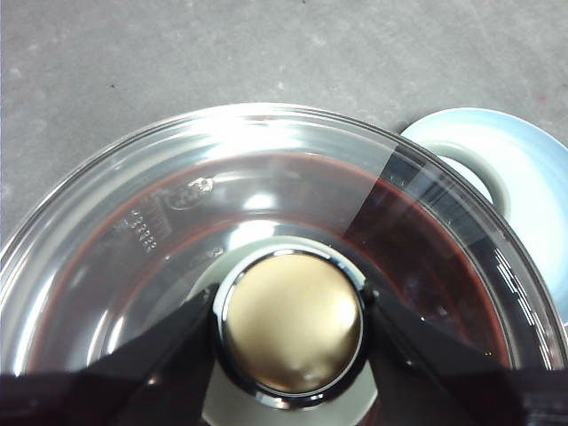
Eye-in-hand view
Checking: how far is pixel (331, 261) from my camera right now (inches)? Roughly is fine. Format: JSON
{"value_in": 4}
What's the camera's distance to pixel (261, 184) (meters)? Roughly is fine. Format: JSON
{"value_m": 0.22}
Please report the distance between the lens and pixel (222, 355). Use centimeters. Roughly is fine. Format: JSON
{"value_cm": 11}
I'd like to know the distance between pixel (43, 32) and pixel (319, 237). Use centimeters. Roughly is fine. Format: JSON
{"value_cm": 36}
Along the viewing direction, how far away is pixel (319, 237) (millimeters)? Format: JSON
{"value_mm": 235}
